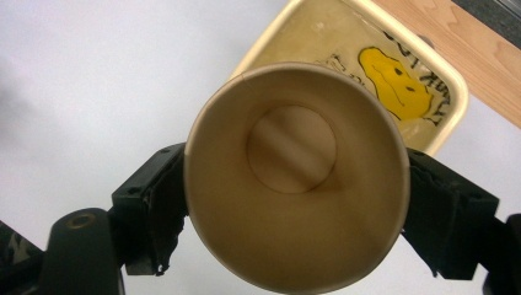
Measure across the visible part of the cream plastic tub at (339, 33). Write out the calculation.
True size ≈ 15.7 cm
Edges: (270, 26), (466, 105)
Size in pixels = sqrt((466 - 270)^2 + (105 - 26)^2) = 211 px
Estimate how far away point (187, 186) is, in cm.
7.6
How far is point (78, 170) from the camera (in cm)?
34.9
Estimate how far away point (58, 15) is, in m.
0.344
